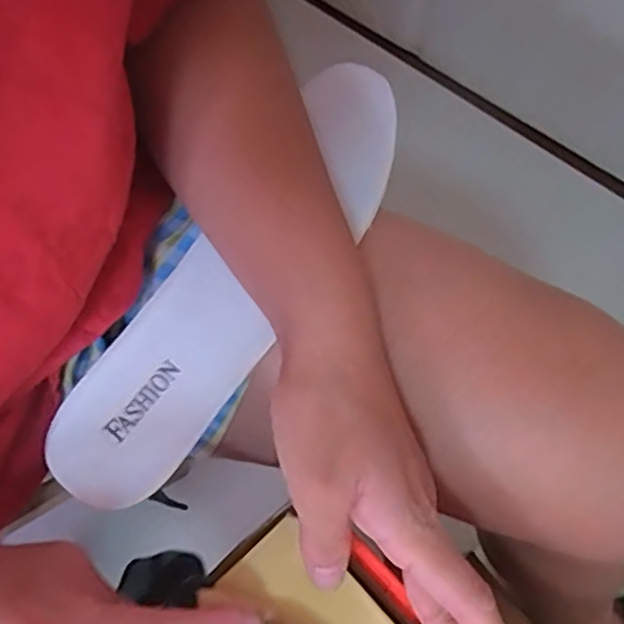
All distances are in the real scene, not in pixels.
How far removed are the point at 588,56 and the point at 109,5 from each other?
754mm

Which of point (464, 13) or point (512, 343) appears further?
point (464, 13)

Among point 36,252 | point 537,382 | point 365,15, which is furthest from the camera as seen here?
point 365,15

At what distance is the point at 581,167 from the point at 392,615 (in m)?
0.787

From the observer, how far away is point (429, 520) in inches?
9.98

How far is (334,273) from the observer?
27.1 cm

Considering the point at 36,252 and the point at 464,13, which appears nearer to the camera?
the point at 36,252

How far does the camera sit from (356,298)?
0.273m

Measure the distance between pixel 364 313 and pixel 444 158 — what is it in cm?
77.9

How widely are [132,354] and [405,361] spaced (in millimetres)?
128

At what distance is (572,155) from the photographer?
91.9cm

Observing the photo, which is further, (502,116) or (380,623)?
(502,116)

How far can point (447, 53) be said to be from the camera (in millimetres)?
967

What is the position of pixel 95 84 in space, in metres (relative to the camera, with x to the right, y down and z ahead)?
(-0.069, -0.072, 0.220)

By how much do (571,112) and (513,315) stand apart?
68.8 centimetres

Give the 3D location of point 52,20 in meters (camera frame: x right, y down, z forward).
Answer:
(-0.078, -0.088, 0.209)

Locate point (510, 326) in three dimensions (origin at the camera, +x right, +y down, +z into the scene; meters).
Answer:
(0.086, 0.006, 0.294)

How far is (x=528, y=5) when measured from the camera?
32.26 inches

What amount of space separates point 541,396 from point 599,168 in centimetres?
73.0

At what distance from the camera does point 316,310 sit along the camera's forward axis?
0.863 feet

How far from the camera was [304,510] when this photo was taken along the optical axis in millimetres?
251

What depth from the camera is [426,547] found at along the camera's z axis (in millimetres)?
250

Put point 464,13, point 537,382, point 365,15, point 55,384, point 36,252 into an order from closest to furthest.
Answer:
point 36,252, point 537,382, point 55,384, point 464,13, point 365,15
